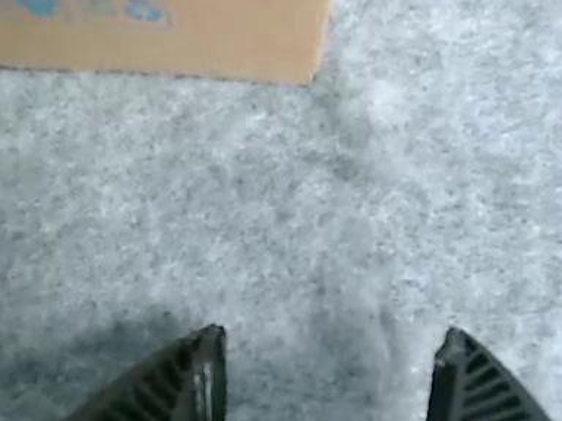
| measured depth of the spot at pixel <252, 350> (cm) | 13.8 |
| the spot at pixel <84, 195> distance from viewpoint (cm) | 15.1 |
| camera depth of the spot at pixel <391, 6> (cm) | 17.4 |
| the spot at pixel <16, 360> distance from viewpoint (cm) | 13.6 |
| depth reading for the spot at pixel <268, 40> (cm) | 14.8 |
